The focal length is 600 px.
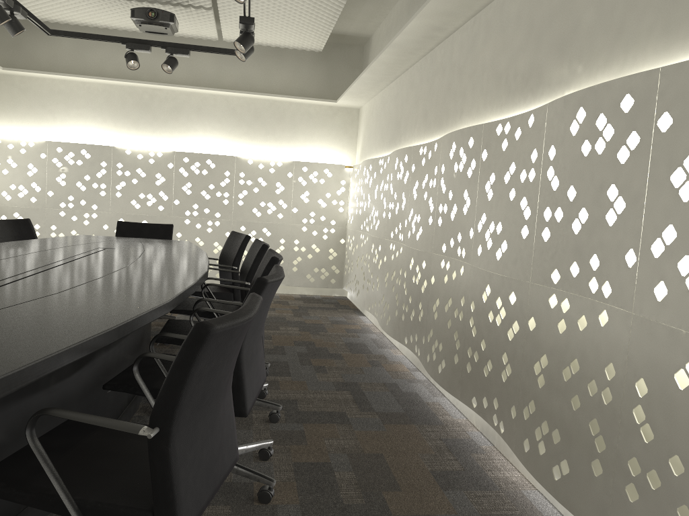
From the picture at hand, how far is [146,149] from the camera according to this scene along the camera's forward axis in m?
5.92

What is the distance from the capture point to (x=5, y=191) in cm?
586

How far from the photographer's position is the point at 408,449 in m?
2.48

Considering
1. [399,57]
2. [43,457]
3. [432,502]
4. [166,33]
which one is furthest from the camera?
[166,33]

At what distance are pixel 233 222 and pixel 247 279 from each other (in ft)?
9.87

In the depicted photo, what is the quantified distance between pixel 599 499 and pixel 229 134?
5.22 m

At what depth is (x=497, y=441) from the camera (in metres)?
2.56

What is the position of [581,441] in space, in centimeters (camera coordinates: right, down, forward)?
(72, 56, 181)

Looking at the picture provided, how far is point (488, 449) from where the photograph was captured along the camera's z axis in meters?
2.54

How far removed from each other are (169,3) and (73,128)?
186 centimetres

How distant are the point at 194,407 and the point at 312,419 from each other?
1.61 metres

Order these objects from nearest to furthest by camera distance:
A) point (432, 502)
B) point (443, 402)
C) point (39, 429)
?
1. point (39, 429)
2. point (432, 502)
3. point (443, 402)

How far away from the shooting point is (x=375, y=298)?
482 centimetres

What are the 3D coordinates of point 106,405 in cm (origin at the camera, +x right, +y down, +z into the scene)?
(-89, 55, 224)

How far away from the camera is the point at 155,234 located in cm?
455

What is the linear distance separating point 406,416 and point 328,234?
11.8 feet

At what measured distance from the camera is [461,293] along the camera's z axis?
2.91 m

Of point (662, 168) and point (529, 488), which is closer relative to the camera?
point (662, 168)

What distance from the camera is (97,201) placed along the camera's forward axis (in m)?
5.89

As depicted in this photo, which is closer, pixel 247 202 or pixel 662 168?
pixel 662 168

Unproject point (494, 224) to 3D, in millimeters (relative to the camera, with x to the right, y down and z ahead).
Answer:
(635, -141, 2519)

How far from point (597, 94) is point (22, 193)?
18.7 ft

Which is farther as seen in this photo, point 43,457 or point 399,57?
point 399,57
